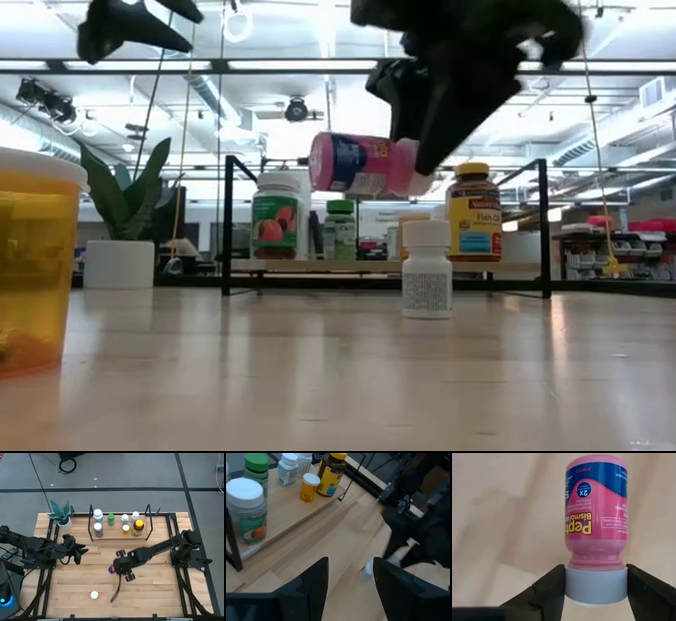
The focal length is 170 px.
**Question:** For the spot at 666,499 and the spot at 613,549, how much farther from the camera is the first? Use cm.
**Answer:** About 12.8 centimetres further away.

**Question:** For the spot at 654,485 and the spot at 578,486, how much farther from the camera is the first? Use cm.
**Answer:** About 12.6 centimetres further away.

**Question:** For the spot at 651,544 and the pink bottle located at 596,508, how much farther from the camera is the first? Use cm.
**Answer:** About 12.7 centimetres further away.

**Question:** How far do you reckon the spot at 651,544 is from the pink bottle located at 596,508? Use cm.
**Answer:** Around 16.3 centimetres, point to point.

**Question:** How far apart are the spot at 540,547 and the spot at 578,486 in real space, point to point? Use cm.
**Answer:** Roughly 12.4 centimetres in a straight line.

**Question:** The spot at 540,547 vs the spot at 597,533: is the first one farther from the camera?
**Answer:** Yes

**Question:** How far would I have to move to get from the spot at 613,549 to the spot at 597,533 in a straight line? Use cm.
**Answer:** Around 1.3 centimetres, point to point.

